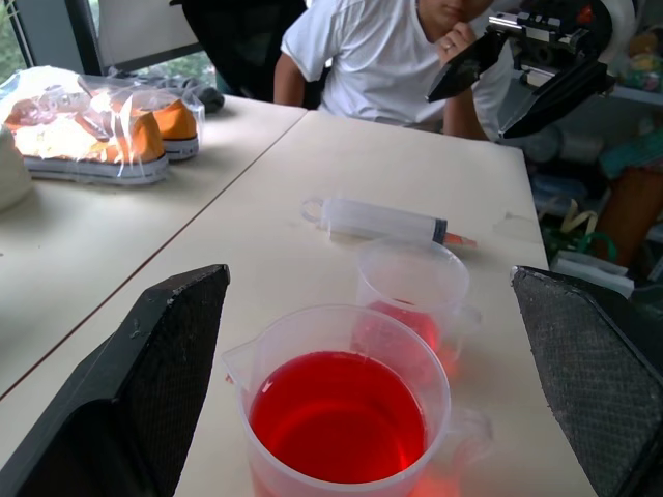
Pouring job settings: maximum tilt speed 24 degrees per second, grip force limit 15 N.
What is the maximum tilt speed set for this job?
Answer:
24 degrees per second
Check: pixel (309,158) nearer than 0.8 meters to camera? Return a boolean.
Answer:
true
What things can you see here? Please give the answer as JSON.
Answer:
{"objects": ["two plastic measuring cups with liquid", "large syringe", "shoes in a clear plastic bag", "table", "person in a T-shirt", "black gripper fingers", "another robotic gripper"]}
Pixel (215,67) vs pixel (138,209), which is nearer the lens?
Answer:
pixel (138,209)
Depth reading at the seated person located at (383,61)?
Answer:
about 0.958 meters
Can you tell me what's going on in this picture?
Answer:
A black gripper is positioned around a plastic cup of liquid on a table, with a second cup and a syringe behind it and a person on the far side.
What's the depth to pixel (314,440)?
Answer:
about 0.217 meters
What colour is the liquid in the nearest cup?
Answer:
The liquid is bright red.
